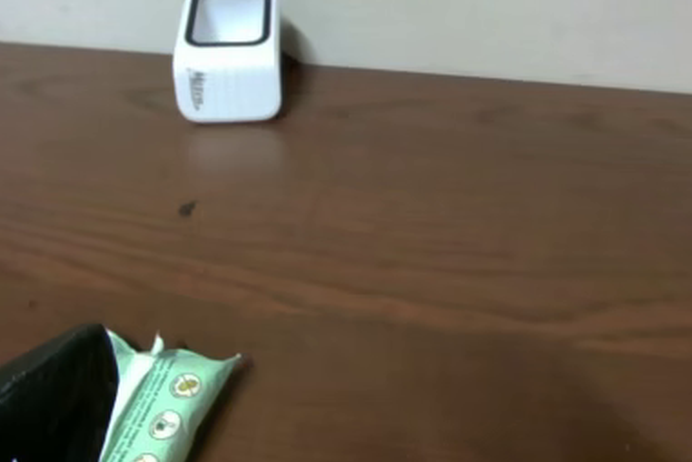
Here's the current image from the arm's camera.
Which direction, up or down in its own view, must the hand go to point right at the long green package seen at (171, 381)? Head down to aim at the long green package seen at (171, 381).
The long green package seen at (171, 381) - right of the hand or not? no
Can you tell how far the long green package seen at (171, 381) is from the camera? No need to be exact. It's about 25 centimetres away.
